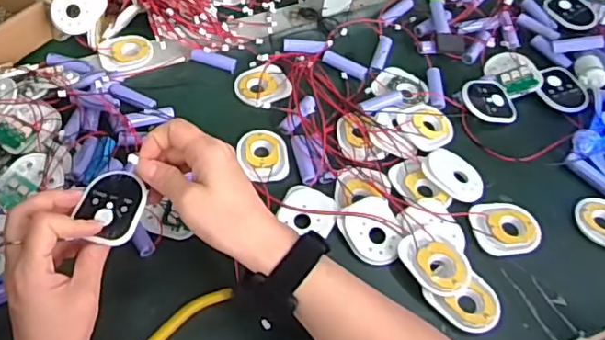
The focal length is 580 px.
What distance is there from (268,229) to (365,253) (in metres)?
0.13

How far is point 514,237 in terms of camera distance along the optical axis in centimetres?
53.7

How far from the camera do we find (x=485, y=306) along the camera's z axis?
496mm

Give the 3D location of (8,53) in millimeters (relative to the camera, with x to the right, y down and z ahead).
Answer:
(-303, -119, 558)

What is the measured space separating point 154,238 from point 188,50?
227 millimetres

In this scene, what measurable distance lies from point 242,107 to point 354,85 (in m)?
0.12

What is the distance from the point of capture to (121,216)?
41.2 cm

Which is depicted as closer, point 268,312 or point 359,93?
point 268,312

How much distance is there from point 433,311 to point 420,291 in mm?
17

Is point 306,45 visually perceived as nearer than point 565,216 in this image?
No

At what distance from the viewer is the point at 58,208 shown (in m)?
0.40

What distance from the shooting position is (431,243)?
20.00 inches

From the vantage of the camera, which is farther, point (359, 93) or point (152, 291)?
point (359, 93)

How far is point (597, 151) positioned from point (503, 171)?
9.8 centimetres

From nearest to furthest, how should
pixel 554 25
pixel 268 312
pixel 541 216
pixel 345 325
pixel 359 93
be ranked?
1. pixel 345 325
2. pixel 268 312
3. pixel 541 216
4. pixel 359 93
5. pixel 554 25

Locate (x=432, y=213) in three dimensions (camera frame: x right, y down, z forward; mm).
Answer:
(113, 37, 535)

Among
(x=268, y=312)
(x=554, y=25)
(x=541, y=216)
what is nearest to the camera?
(x=268, y=312)

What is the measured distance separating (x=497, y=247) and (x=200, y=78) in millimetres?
330

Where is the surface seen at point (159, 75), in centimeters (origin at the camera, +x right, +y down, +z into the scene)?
(-15.4, -10.1, 60.0)

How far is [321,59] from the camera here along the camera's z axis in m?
0.63

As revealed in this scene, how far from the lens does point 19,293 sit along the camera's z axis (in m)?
0.37

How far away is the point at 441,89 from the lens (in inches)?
24.47

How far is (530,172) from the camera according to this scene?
1.875 ft
